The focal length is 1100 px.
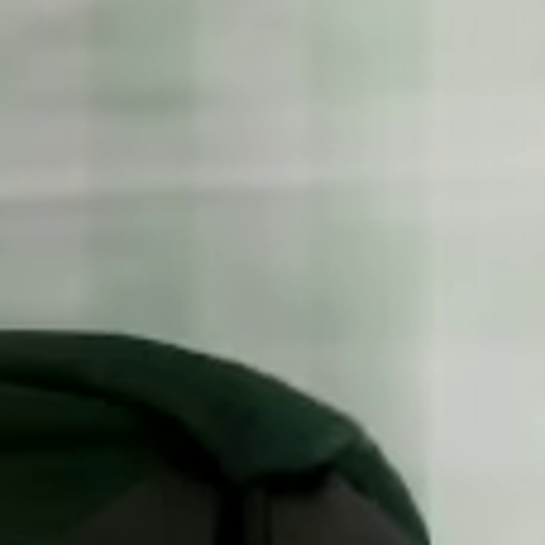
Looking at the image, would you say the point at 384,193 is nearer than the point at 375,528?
No

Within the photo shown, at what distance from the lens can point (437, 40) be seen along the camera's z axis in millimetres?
371

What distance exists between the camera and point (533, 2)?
36.4 cm

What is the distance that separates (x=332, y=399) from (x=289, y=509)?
234mm

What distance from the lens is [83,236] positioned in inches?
15.76

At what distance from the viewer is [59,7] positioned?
39.7 cm

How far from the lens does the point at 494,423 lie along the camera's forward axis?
37.6 centimetres

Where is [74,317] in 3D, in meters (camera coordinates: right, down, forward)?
(-0.073, 0.017, 0.403)

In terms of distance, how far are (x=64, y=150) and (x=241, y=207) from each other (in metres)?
0.07

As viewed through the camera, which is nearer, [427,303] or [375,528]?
[375,528]

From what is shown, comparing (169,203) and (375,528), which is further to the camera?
(169,203)

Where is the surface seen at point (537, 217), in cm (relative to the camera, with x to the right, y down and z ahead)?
(8.8, -1.8, 36.8)

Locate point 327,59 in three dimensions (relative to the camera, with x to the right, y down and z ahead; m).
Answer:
(0.019, -0.074, 0.379)

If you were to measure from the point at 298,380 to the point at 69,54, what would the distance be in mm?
145

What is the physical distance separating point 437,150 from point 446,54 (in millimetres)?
32

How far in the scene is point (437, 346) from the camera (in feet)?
1.24

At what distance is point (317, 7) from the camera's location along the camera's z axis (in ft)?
1.24

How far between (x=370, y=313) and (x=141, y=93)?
114 millimetres

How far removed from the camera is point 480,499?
378 millimetres

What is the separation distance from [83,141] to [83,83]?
0.069 ft

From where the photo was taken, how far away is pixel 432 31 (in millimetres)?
371
